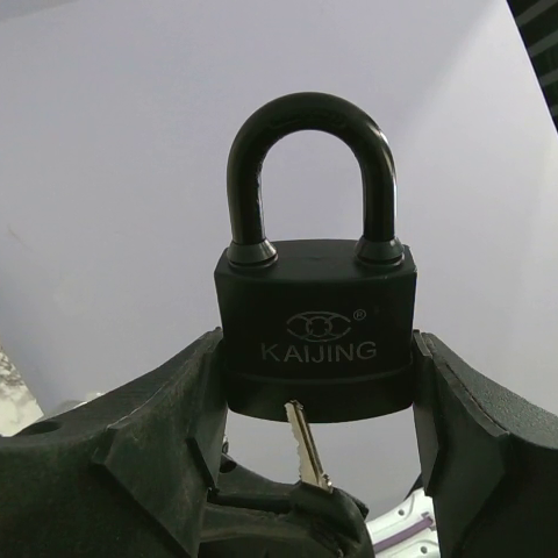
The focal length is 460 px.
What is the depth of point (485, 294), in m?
0.802
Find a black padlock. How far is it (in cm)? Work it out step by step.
Position in the image: (316, 313)
Opposite edges: (315, 93), (315, 421)
Size in the image = 421 − 93 = 328 px
Physical size ≈ 8.7 cm
Depth = focal length × physical size / size in the image = 460 × 8.7 / 328 = 12.2 cm
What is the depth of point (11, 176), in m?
0.627
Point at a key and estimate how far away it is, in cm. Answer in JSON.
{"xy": [313, 476], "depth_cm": 13.9}
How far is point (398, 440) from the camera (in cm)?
80.0
